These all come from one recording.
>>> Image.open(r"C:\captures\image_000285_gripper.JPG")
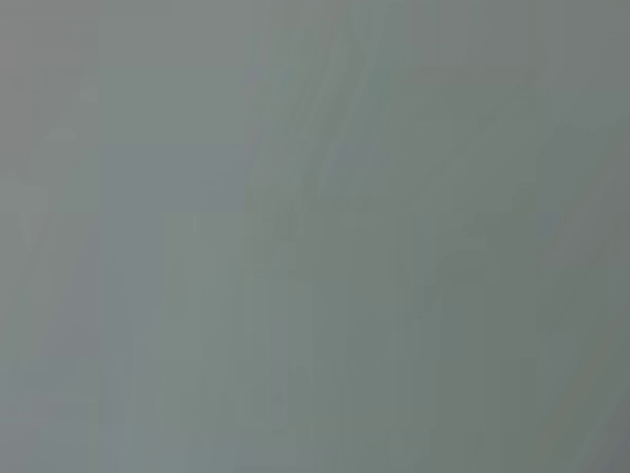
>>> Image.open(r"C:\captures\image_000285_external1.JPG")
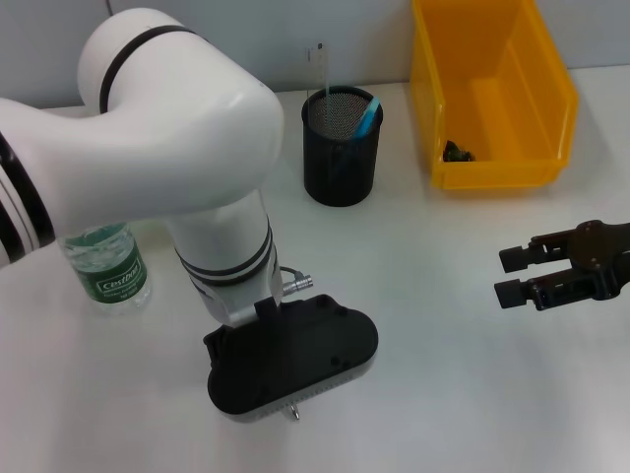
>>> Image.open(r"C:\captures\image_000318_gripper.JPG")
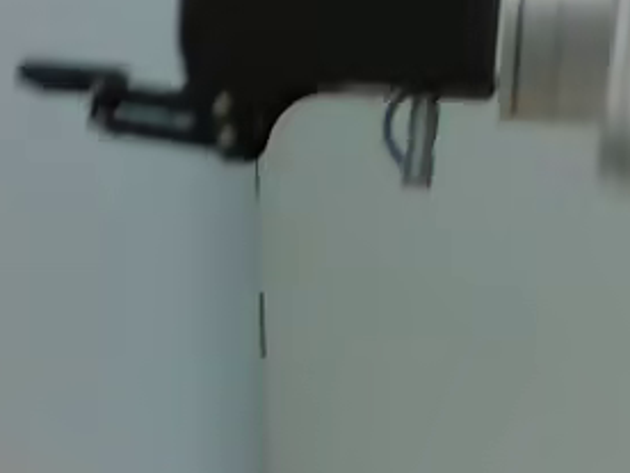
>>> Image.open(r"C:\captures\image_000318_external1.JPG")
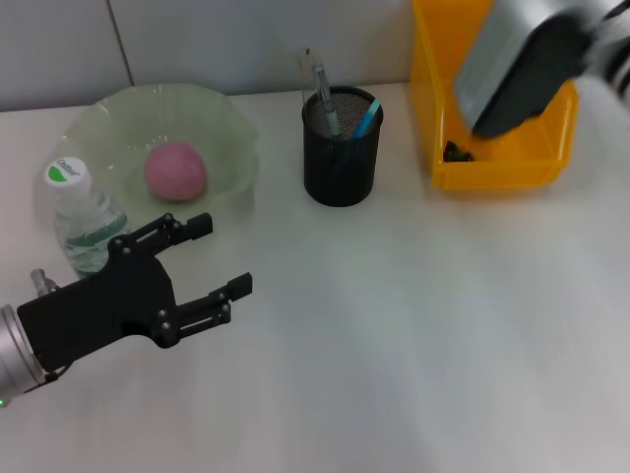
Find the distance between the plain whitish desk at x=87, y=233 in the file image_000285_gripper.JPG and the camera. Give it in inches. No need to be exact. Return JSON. {"estimate_in": 7}
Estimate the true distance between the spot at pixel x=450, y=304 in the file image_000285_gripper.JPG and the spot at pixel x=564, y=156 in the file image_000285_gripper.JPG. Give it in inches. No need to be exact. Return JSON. {"estimate_in": 1}
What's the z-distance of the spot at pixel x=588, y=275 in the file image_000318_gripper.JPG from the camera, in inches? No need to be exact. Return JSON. {"estimate_in": 34}
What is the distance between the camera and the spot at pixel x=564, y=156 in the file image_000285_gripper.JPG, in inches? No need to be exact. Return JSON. {"estimate_in": 7}
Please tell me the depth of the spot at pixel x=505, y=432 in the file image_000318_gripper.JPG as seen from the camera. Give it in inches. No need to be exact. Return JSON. {"estimate_in": 35}
